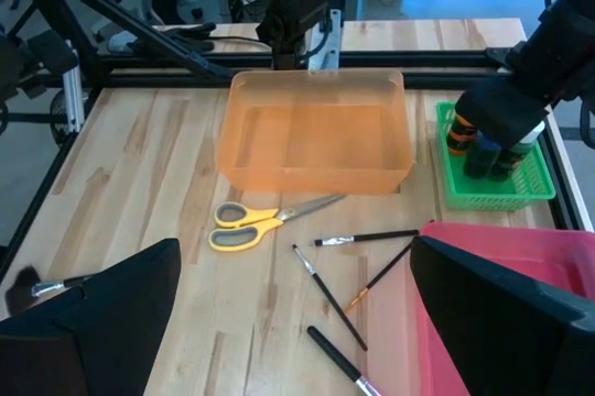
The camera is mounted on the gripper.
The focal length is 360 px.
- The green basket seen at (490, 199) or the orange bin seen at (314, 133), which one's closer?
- The green basket
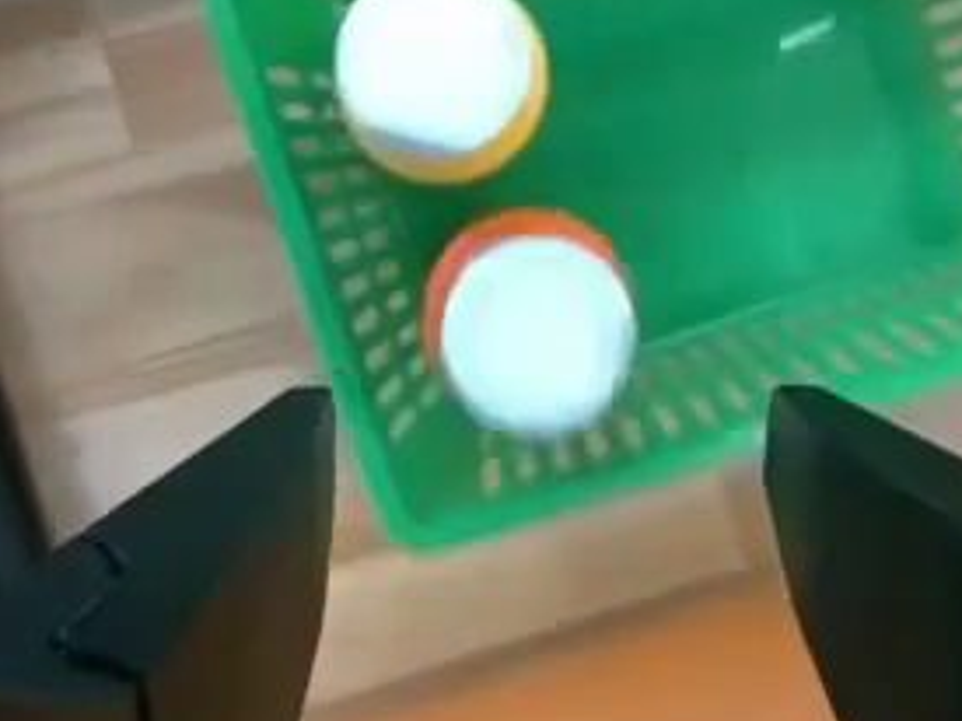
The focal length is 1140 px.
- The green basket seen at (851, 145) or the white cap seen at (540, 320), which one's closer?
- The white cap
